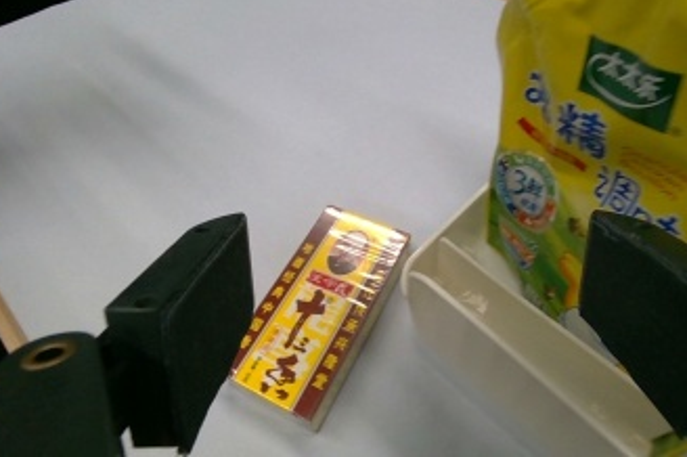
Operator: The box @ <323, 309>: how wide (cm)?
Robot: 6.0 cm
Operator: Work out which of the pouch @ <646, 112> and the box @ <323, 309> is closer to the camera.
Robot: the pouch
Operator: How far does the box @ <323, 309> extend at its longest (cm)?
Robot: 11.6 cm
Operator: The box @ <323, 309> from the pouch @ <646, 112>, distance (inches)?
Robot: 7.3 in
